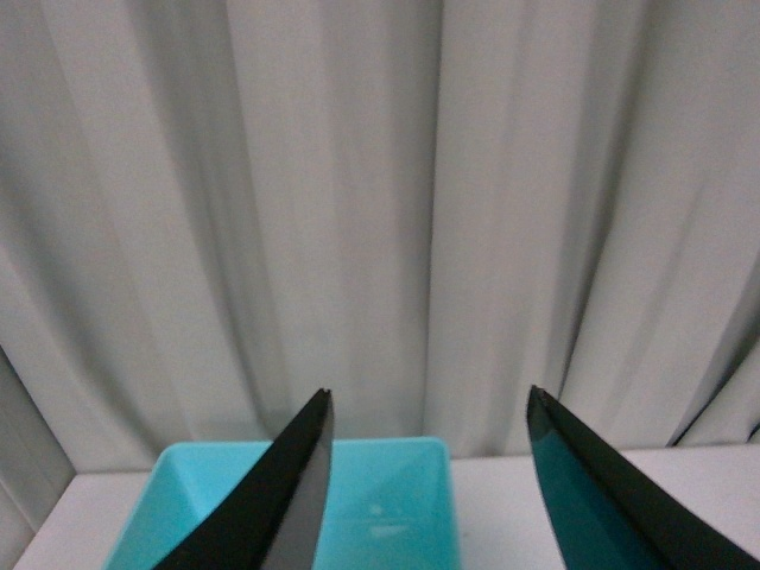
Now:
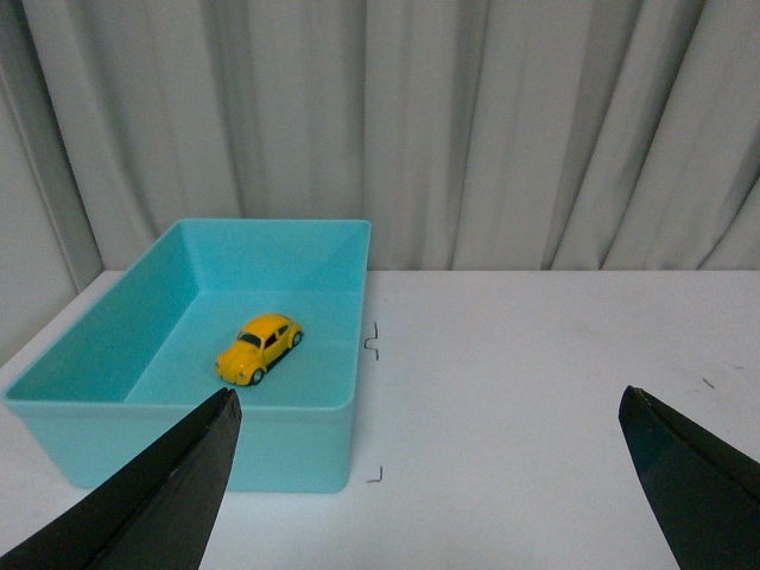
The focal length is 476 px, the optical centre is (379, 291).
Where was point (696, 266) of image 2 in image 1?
out of view
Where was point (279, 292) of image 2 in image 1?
hidden
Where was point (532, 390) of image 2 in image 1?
out of view
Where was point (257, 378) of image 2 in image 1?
out of view
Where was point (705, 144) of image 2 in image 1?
out of view
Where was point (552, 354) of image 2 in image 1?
hidden
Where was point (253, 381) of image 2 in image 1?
out of view
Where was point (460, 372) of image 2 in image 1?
out of view
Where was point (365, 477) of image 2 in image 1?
out of view
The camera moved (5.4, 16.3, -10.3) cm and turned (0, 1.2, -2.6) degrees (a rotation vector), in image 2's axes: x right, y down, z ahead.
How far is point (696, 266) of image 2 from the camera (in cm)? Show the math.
Match in image 1: out of view, so can't triangulate
Estimated depth ≈ 65.1 cm
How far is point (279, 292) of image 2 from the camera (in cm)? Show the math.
Match in image 1: hidden, so can't triangulate
Estimated depth ≈ 62.5 cm
